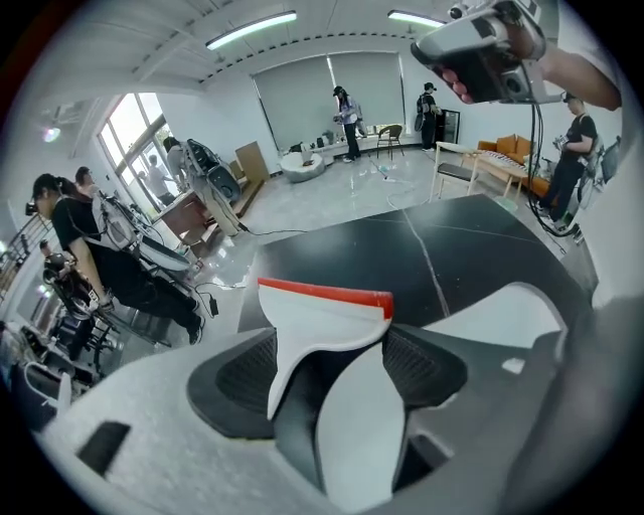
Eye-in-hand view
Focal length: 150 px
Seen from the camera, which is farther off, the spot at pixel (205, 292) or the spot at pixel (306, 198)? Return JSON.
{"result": "spot at pixel (306, 198)"}
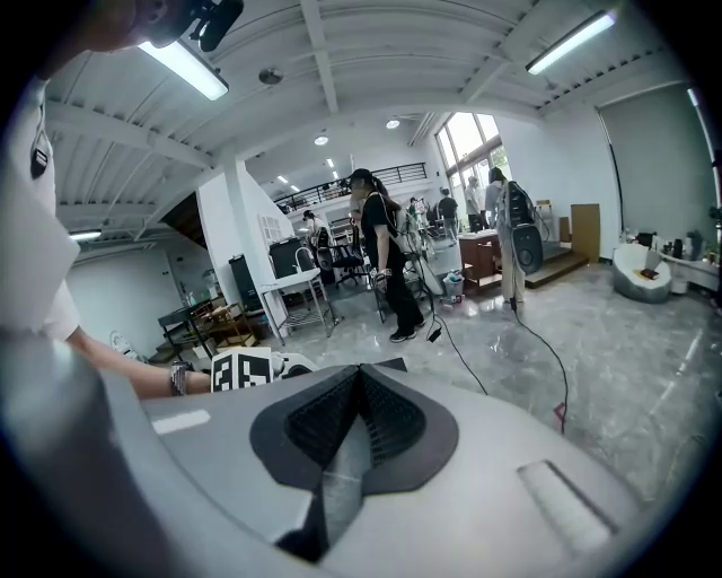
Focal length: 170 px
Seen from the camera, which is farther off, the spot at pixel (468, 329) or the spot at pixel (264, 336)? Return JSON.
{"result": "spot at pixel (264, 336)"}
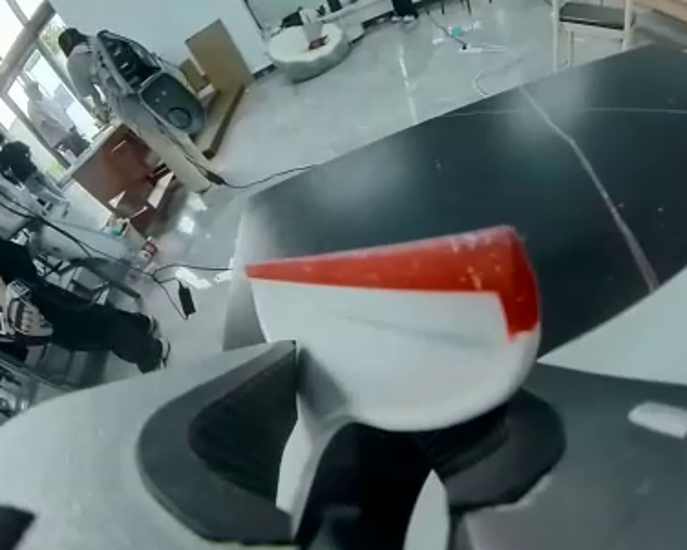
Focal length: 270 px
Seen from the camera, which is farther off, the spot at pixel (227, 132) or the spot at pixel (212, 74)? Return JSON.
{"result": "spot at pixel (212, 74)"}
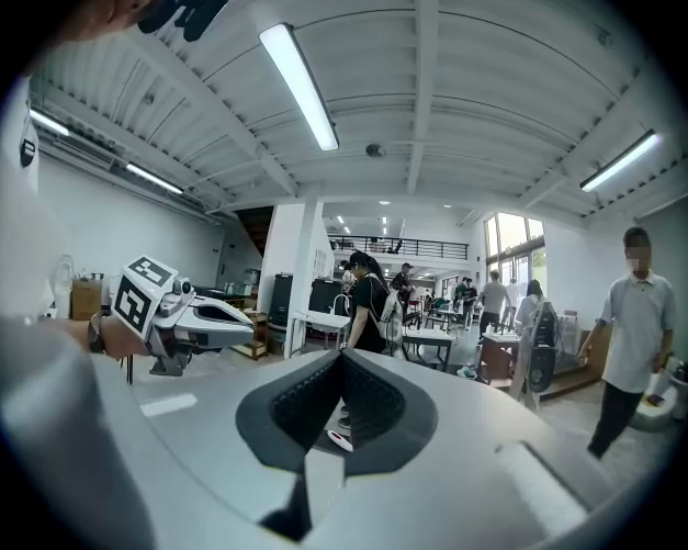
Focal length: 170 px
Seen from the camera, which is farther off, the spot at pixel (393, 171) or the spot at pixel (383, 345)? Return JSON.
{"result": "spot at pixel (393, 171)"}
